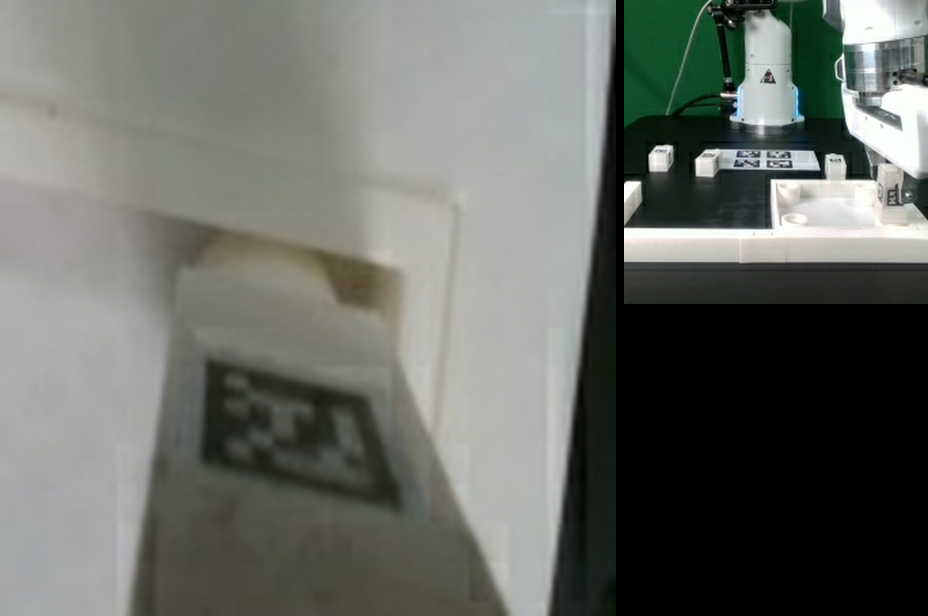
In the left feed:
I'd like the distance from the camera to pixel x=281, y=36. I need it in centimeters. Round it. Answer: Roughly 11 centimeters
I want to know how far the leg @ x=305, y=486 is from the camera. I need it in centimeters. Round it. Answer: Roughly 7 centimeters
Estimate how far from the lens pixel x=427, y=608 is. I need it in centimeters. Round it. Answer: Roughly 7 centimeters
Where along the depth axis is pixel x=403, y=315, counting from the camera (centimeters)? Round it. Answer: Roughly 12 centimeters
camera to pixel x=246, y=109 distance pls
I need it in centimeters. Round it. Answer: Roughly 11 centimeters
